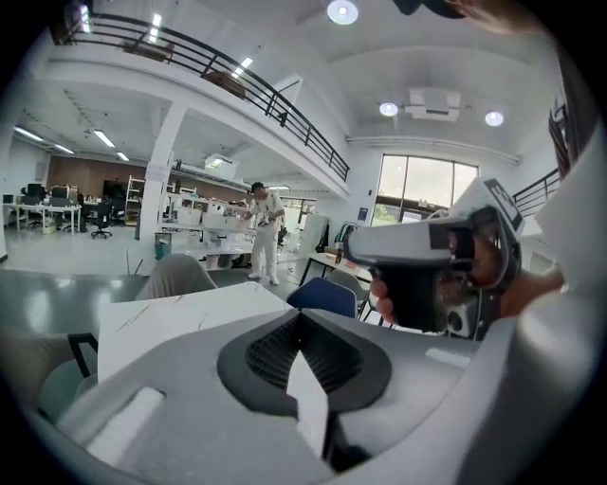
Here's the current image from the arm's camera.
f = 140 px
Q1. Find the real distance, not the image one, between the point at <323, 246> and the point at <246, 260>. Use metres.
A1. Just about 3.28 m.

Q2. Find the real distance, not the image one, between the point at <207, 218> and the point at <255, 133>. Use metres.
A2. Just about 1.61 m.

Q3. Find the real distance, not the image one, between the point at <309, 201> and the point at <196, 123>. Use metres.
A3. Just about 5.15 m.

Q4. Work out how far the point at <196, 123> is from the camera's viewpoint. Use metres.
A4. It's roughly 1.84 m from the lens.

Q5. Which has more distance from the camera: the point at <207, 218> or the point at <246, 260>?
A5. That would be the point at <246, 260>.

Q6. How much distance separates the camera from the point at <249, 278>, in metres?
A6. It's 2.40 m away.

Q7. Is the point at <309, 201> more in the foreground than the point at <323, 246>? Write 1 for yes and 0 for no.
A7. 0

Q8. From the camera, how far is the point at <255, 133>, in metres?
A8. The point at <255, 133> sits about 2.00 m away.

